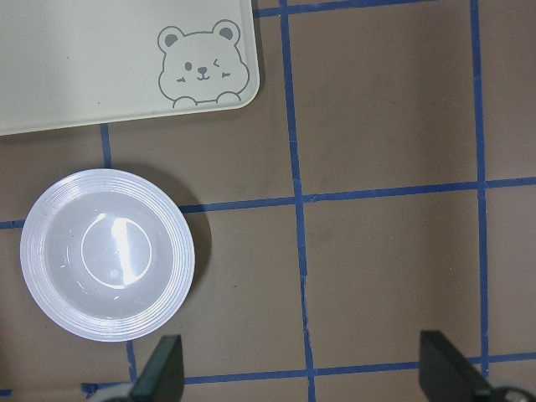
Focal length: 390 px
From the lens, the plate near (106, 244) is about 51.8 centimetres away.
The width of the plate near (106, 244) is 22.0 centimetres.
